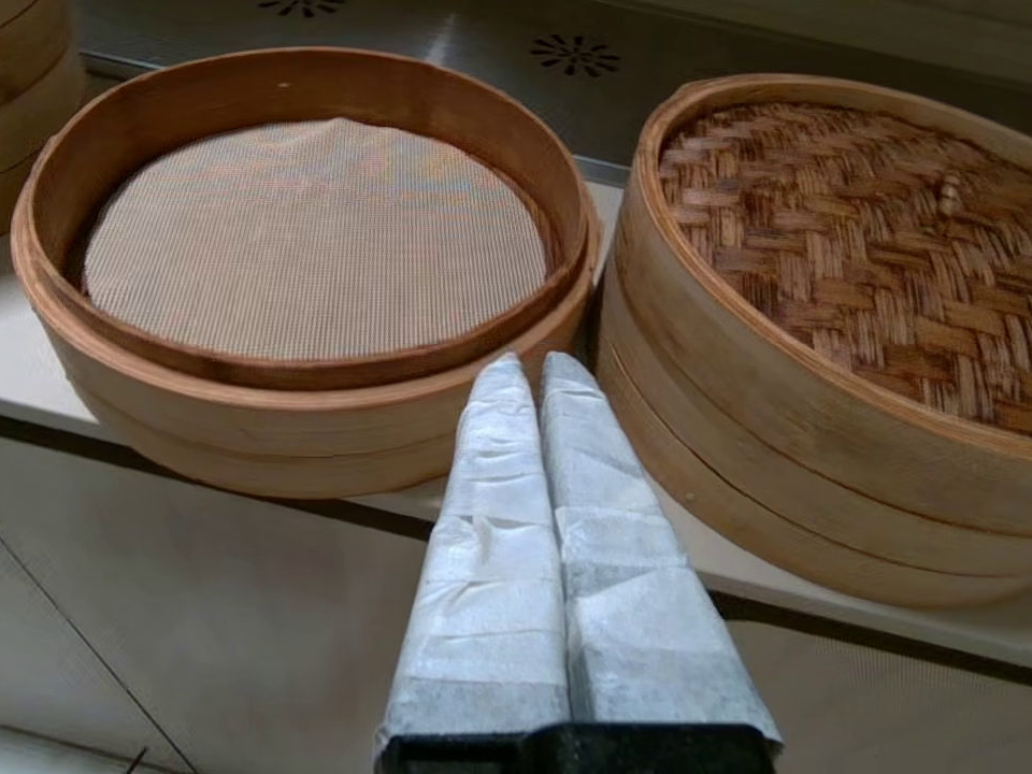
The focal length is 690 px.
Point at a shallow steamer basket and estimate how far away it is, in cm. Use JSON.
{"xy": [282, 428], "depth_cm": 26.3}
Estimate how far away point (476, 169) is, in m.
0.43
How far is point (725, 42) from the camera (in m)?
0.68
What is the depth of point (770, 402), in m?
0.26
